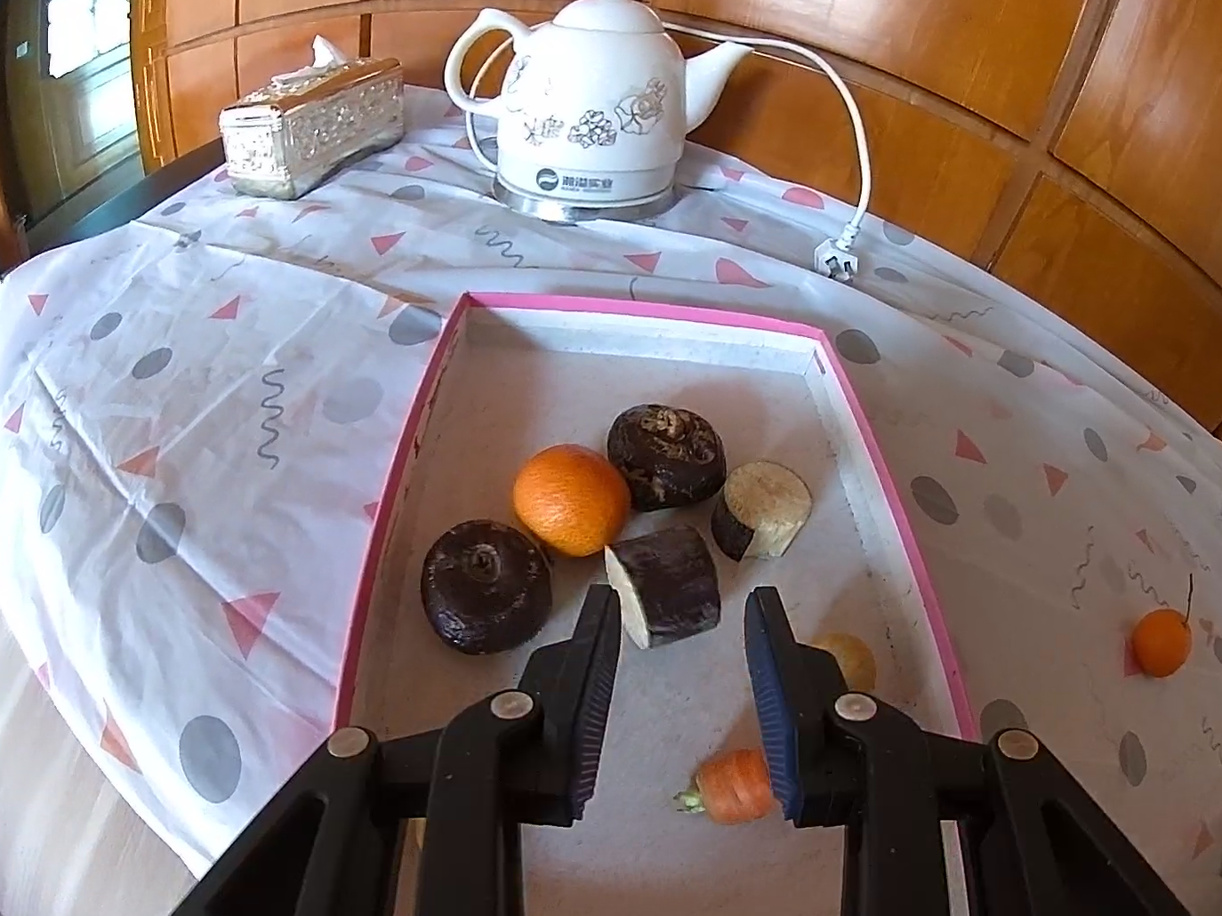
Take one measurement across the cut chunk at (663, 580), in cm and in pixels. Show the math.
Actual size ≈ 3.3 cm
Opposite edges: (649, 533), (682, 639)
Size in pixels = sqrt((682 - 649)^2 + (639 - 533)^2) = 111 px
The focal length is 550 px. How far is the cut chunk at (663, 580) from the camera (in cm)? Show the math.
Distance = focal length * actual size / size in pixels = 550 * 3.3 / 111 = 16.4 cm
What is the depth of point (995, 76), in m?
0.31
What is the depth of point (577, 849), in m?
0.12
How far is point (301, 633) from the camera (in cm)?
14.8
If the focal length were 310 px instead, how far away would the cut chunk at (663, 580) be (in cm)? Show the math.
Distance = focal length * actual size / size in pixels = 310 * 3.3 / 111 = 9.2 cm
